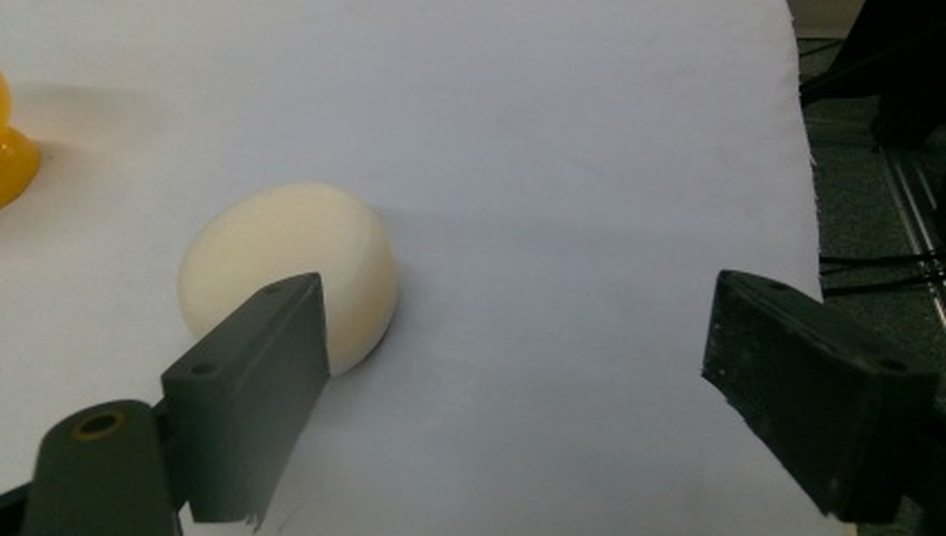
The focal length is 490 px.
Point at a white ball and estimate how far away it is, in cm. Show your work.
Location: (297, 228)
Edges: (194, 241), (396, 298)
Size in pixels = sqrt((396 - 194)^2 + (298 - 241)^2) = 210 px
Actual size: about 6.8 cm
Depth = focal length * actual size / size in pixels = 490 * 6.8 / 210 = 15.9 cm
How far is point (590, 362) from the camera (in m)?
0.160
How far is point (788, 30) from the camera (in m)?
0.264
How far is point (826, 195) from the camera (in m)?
1.202
